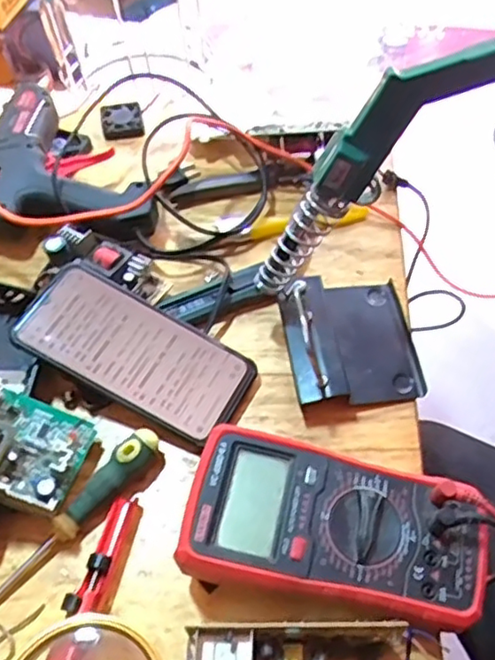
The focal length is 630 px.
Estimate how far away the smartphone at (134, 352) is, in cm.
46.2
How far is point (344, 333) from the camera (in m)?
0.476
